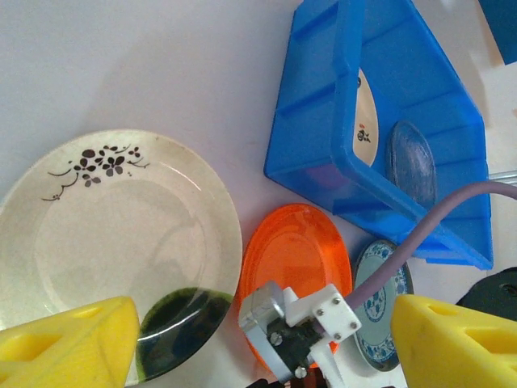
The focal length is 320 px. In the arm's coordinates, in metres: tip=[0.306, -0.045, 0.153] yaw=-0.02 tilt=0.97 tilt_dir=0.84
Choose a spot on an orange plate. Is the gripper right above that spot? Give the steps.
Orange plate: at (295, 259)
Where the gripper would land: (110, 290)
Offset right in the picture: about 0.161 m
Offset up in the picture: about 0.019 m
Picture right, in the arm's axes = (cos(yaw), sin(yaw)) = (cos(-0.02), sin(-0.02)) = (1.000, -0.020)
Picture up, in the arm's axes = (-sin(yaw), cos(yaw)) = (0.020, 1.000)
Move = offset right * picture right + offset up * picture up = 0.161 * (1.000, -0.020) + 0.019 * (0.020, 1.000) = (0.161, 0.016) m
Goal = tip + move = (0.306, -0.045) + (0.161, 0.016) = (0.467, -0.029) m
Distance to move = sqrt(0.161^2 + 0.016^2) = 0.162 m
Lined up (within 0.02 m)? 0.162 >= 0.02, so no
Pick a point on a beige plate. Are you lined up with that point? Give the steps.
Beige plate: at (113, 234)
Where the gripper would land: (110, 290)
Offset right in the picture: about -0.001 m
Offset up in the picture: about 0.033 m
Picture right, in the arm's axes = (cos(yaw), sin(yaw)) = (cos(-0.02), sin(-0.02)) = (1.000, -0.020)
Picture up, in the arm's axes = (-sin(yaw), cos(yaw)) = (0.020, 1.000)
Move = offset right * picture right + offset up * picture up = -0.001 * (1.000, -0.020) + 0.033 * (0.020, 1.000) = (0.000, 0.033) m
Goal = tip + move = (0.306, -0.045) + (0.000, 0.033) = (0.306, -0.012) m
Distance to move = sqrt(0.000^2 + 0.033^2) = 0.033 m
Lined up (within 0.02 m)? 0.033 >= 0.02, so no
